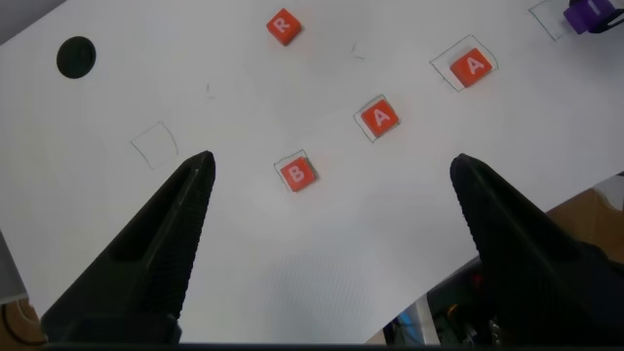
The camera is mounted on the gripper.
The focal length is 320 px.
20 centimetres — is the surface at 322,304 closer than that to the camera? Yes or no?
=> No.
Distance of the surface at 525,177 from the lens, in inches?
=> ~13.3 inches.
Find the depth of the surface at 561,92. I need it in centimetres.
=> ~34.2 centimetres.
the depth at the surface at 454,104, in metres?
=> ~0.355 metres.
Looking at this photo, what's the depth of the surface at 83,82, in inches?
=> ~16.5 inches.
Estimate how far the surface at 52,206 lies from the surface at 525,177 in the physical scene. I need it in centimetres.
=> ~57.7 centimetres.
